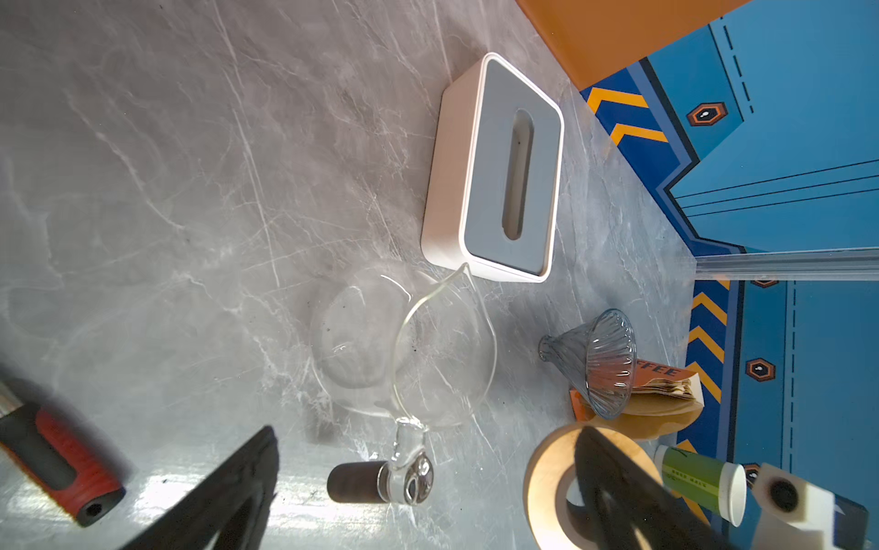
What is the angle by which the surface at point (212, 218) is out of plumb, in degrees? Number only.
90

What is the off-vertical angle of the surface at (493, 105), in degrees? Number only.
90

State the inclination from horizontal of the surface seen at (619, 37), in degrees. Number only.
90

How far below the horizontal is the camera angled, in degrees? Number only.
54

